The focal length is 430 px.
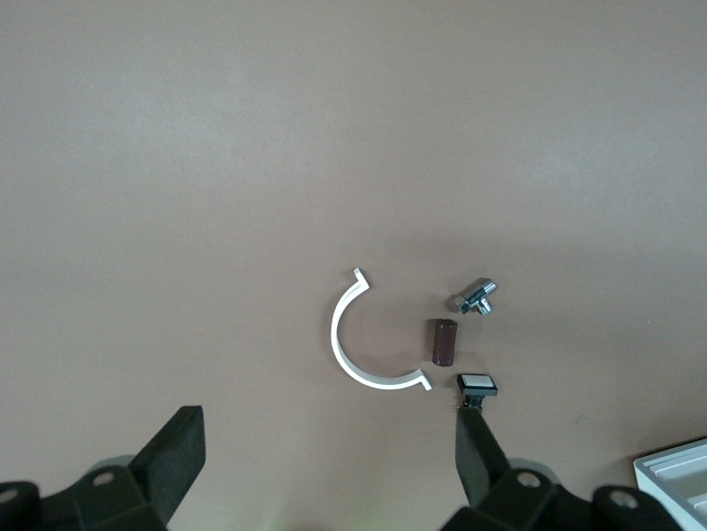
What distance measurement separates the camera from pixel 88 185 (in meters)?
0.56

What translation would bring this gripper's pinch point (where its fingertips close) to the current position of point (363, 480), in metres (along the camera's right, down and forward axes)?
(0.021, 0.261, 0.490)

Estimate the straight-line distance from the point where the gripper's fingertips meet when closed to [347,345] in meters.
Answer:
0.45

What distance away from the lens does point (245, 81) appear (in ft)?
1.75

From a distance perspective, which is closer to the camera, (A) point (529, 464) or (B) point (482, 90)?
(B) point (482, 90)

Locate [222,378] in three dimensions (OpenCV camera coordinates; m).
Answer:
(-0.193, 0.156, 0.615)

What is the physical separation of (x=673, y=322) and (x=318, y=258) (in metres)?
0.52

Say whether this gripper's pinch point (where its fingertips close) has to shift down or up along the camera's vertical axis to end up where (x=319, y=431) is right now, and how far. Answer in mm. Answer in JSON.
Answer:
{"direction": "down", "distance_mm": 178}

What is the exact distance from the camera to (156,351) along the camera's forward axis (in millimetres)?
603

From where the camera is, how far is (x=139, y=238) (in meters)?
0.57

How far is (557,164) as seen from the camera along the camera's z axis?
567 millimetres

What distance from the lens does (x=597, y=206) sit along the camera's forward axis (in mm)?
580

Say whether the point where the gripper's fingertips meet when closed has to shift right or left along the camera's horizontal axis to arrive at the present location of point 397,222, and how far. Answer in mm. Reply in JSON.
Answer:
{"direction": "right", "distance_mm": 64}

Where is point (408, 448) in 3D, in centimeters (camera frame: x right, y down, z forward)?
(7.7, 27.0, 64.6)

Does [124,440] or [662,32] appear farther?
[124,440]

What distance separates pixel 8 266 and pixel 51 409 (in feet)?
0.70

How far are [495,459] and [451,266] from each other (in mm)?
486

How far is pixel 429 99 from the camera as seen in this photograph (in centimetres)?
54.5

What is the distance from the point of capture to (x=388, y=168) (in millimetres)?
562

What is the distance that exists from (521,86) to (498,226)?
18.0 centimetres

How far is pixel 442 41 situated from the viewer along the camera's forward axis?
0.53m

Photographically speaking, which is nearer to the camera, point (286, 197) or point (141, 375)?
point (286, 197)

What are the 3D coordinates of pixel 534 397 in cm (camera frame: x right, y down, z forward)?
(26.4, 19.0, 63.5)

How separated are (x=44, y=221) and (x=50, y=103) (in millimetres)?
151

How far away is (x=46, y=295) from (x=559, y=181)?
2.344ft
